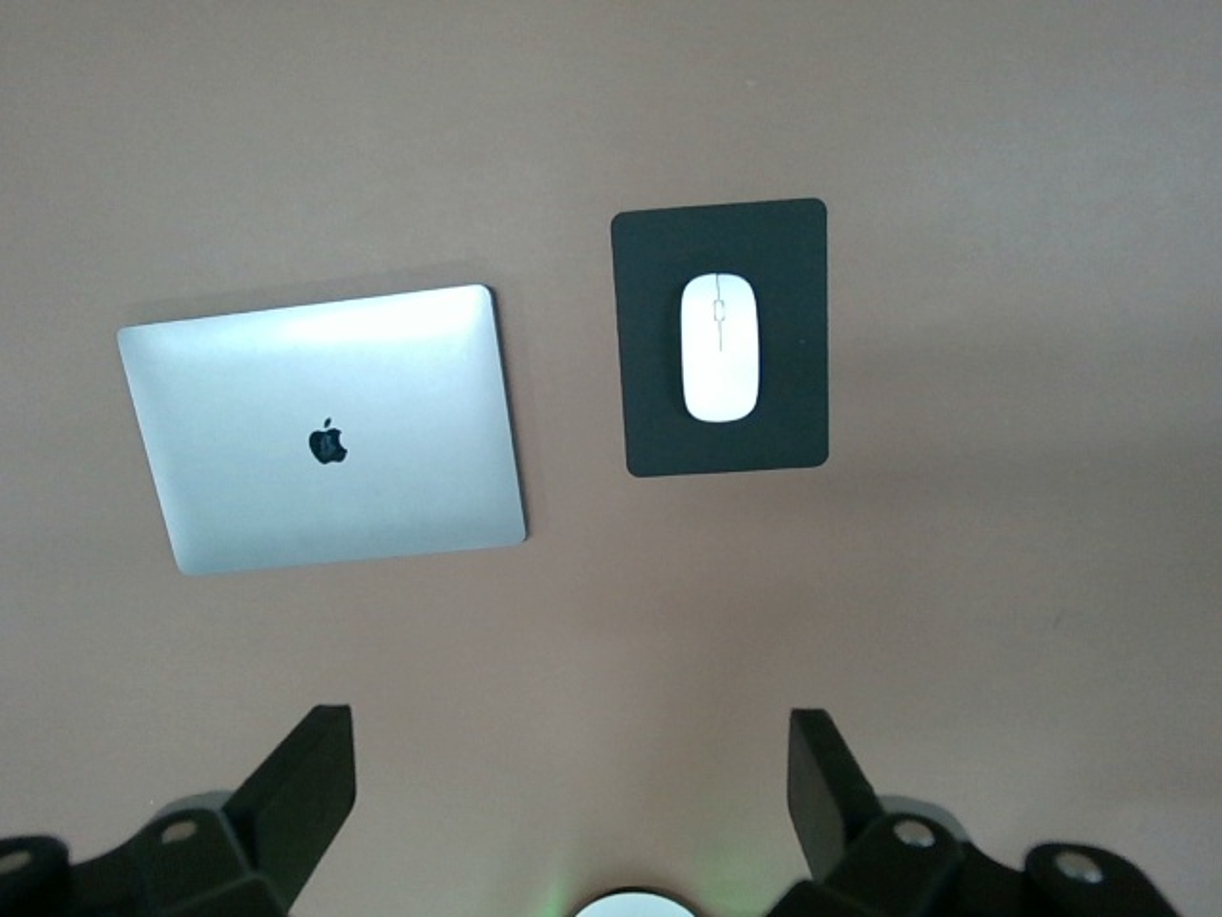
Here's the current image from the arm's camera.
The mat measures 0.164 meters across.
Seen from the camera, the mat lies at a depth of 0.600 meters.
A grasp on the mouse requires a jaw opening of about 0.060 meters.
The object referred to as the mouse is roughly 0.111 meters long.
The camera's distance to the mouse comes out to 0.562 meters.
